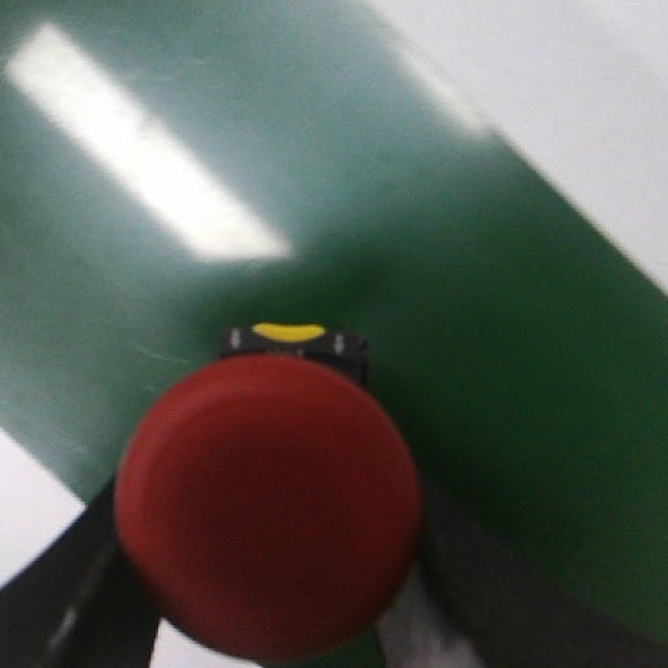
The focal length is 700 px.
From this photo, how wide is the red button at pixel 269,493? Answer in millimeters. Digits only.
36
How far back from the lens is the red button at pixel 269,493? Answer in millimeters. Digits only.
83
